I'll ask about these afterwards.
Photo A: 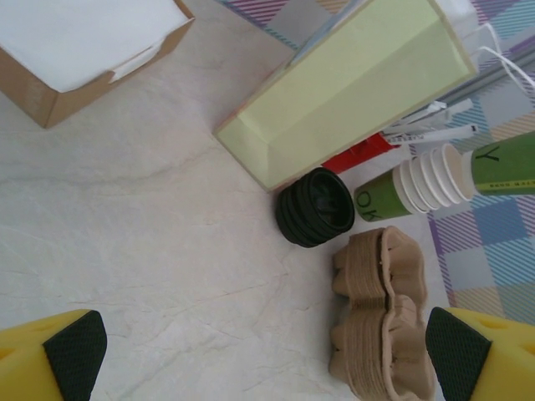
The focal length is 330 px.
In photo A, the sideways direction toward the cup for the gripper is right.
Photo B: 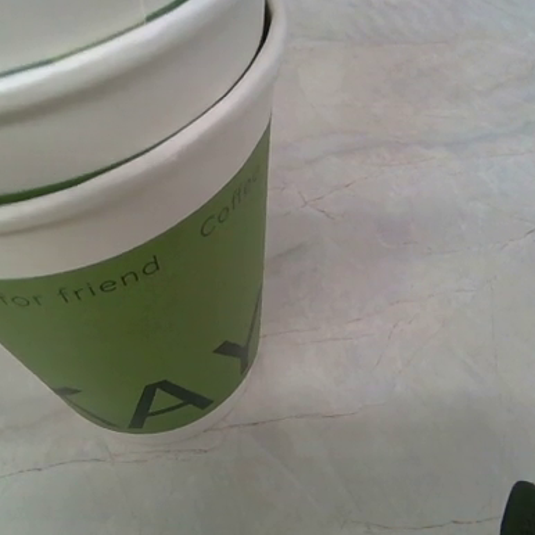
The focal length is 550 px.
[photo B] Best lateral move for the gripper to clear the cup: right.
